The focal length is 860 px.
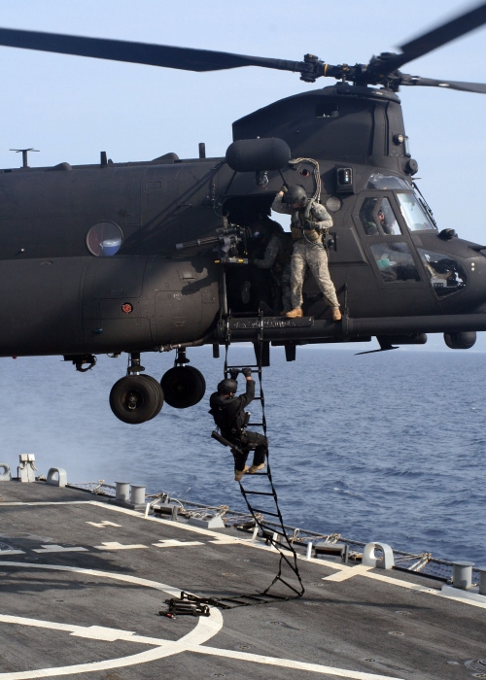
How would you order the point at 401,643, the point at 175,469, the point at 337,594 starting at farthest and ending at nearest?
the point at 175,469 → the point at 337,594 → the point at 401,643

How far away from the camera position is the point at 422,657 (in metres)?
13.2

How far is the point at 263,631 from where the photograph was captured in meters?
14.2

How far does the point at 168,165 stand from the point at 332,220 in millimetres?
3215

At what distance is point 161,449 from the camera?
217ft

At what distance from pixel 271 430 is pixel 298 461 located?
60.7ft

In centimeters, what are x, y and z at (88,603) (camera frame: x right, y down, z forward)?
(-281, 481, 1573)

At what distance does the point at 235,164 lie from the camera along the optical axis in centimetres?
1381

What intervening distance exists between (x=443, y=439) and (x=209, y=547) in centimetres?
5730

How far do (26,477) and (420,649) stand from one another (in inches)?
798

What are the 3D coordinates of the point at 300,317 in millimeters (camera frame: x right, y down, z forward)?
(957, -378, 14281)

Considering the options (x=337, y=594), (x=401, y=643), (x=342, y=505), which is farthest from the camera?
(x=342, y=505)

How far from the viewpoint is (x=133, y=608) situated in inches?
610

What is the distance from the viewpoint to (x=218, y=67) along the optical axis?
1384cm

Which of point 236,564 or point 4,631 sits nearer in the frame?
point 4,631

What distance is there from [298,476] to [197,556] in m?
34.6

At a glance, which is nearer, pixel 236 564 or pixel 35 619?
pixel 35 619

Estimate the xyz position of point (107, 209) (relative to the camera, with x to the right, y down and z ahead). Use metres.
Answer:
(-2.39, -2.30, 15.20)

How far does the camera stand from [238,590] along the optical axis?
55.7ft

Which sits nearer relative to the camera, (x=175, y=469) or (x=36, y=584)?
(x=36, y=584)

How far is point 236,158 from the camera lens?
45.1ft

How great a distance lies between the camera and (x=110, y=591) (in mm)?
16750

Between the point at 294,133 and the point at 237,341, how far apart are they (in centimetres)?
371
